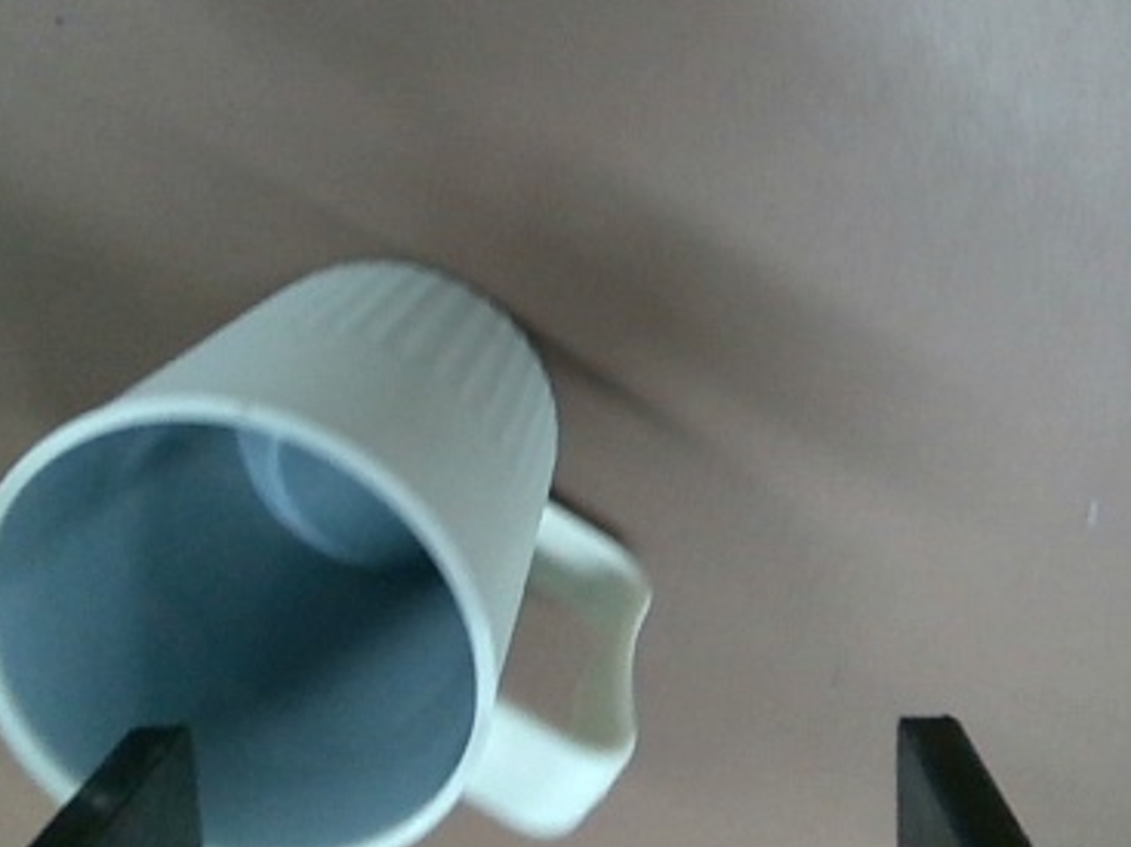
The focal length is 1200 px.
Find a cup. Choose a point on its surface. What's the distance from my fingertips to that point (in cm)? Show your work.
Where the fingertips would meet: at (551, 737), depth ~ 16.4 cm
Cup: at (275, 552), depth ~ 26.3 cm
Forward = object depth - fingertip depth = 26.3 - 16.4 = 9.9 cm
Right of the fingertips ~ -6.8 cm
Down from the fingertips ~ -0.5 cm
Distance = sqrt(forward**2 + right**2 + down**2) = sqrt(9.9**2 + (-6.8)**2 + (-0.5)**2) = 12.0 cm
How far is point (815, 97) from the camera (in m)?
0.248
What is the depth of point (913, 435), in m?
0.267
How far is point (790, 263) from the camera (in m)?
0.258
